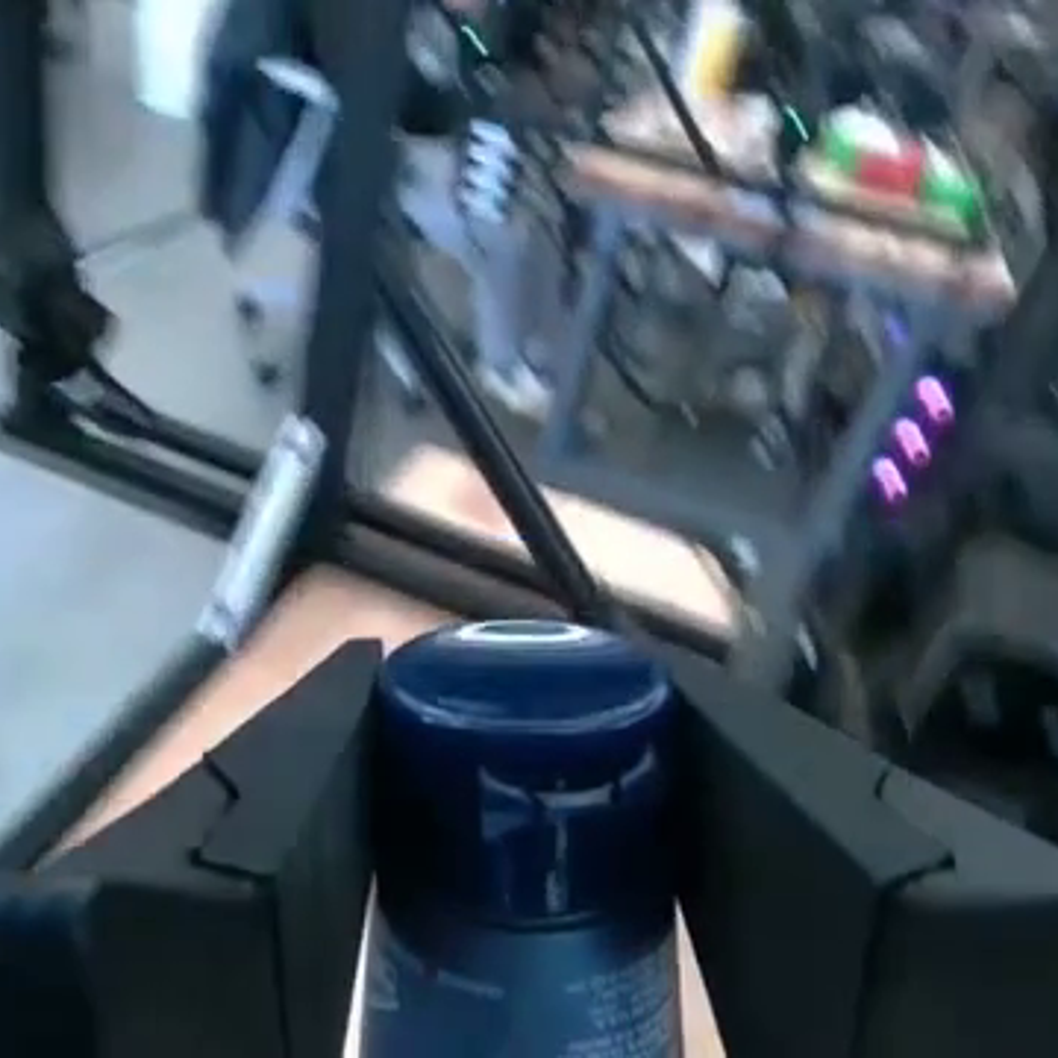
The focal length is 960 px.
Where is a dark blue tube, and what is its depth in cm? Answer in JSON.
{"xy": [518, 956], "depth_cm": 8.4}
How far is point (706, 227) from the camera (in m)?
1.661
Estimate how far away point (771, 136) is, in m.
1.810
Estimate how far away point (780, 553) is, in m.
0.713
